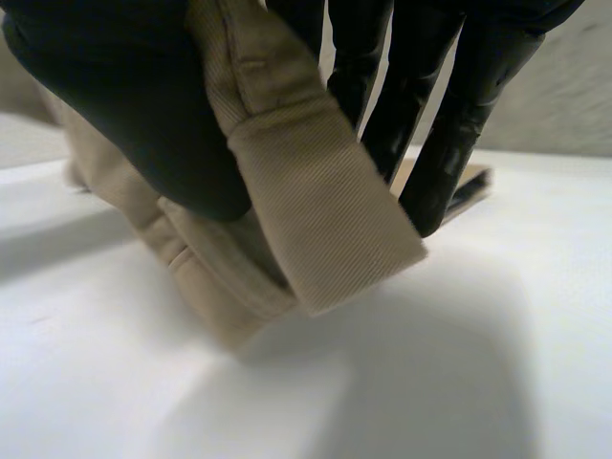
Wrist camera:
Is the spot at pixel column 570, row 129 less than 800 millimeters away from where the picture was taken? yes
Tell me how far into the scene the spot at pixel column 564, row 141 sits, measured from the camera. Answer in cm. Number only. 53.9
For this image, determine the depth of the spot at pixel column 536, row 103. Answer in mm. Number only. 542
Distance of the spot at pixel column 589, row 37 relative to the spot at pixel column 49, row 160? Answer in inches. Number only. 31.7
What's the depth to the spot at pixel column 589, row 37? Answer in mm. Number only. 492
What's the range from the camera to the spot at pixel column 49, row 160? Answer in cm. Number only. 60.1
